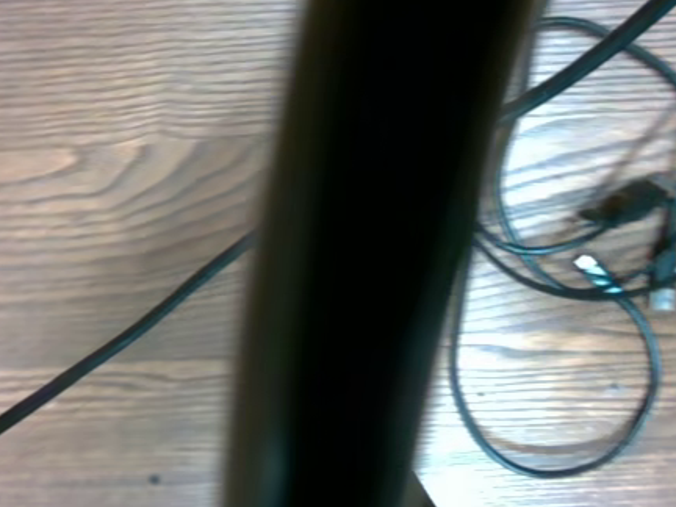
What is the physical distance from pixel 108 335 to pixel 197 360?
0.172 ft

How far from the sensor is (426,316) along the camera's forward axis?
0.29 meters

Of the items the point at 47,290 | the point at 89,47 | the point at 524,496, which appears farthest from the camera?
the point at 524,496

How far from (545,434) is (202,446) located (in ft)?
0.68

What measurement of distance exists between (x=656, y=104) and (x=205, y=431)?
31.6 cm

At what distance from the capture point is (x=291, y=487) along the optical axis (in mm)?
64

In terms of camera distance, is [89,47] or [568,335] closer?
[89,47]

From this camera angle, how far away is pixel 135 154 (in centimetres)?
27.6

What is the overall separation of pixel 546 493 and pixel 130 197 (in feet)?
0.99

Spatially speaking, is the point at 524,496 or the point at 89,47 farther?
the point at 524,496

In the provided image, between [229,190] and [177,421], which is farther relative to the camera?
[177,421]

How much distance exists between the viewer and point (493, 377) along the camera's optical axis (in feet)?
0.98

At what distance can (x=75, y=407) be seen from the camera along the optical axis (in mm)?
299

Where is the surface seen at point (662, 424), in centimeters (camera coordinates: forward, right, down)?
(30.3, 19.8, 10.4)

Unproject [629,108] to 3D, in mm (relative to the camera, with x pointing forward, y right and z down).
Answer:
(273, 160, -79)

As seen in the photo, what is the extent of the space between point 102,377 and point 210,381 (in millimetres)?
63

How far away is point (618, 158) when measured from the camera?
0.28 meters

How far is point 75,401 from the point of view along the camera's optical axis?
29.8 centimetres

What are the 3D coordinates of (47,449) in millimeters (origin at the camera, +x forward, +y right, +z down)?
(303, -173, 117)

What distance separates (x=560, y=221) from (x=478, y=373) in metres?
0.10

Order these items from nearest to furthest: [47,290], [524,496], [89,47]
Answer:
[89,47], [47,290], [524,496]

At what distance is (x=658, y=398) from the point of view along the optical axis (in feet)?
0.98

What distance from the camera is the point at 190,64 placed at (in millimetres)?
269
